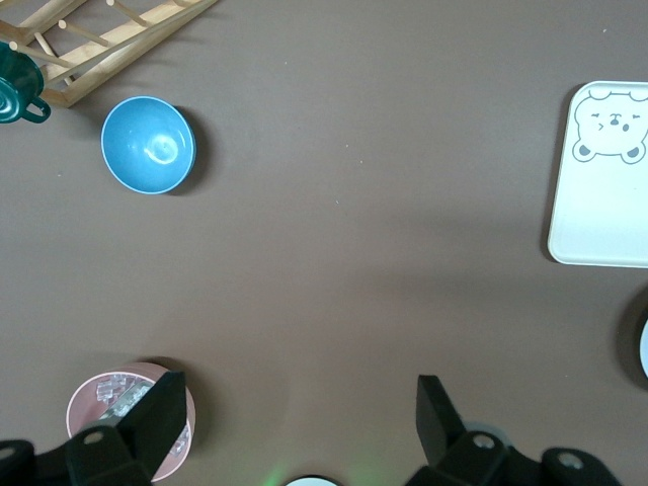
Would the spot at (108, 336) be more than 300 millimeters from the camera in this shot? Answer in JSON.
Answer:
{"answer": true}
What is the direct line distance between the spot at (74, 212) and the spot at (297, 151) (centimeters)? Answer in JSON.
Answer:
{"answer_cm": 37.9}
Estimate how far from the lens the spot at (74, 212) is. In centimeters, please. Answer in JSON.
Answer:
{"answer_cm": 63.6}
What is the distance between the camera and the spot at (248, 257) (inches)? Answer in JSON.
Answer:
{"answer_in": 25.1}
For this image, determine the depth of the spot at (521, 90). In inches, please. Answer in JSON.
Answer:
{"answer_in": 22.3}
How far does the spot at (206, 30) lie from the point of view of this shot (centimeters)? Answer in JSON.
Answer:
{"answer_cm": 57.1}
